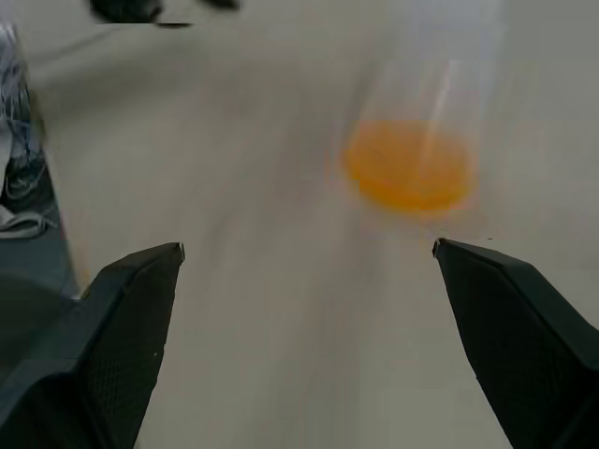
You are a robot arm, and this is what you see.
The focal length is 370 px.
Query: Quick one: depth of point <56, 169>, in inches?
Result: 11.0in
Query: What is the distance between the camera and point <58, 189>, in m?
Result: 0.267m
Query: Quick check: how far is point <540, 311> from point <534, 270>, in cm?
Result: 1.2cm
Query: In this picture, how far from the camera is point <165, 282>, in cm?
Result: 8.8cm
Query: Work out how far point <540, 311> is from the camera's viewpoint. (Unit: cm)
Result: 6.3cm
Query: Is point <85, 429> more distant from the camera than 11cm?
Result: No
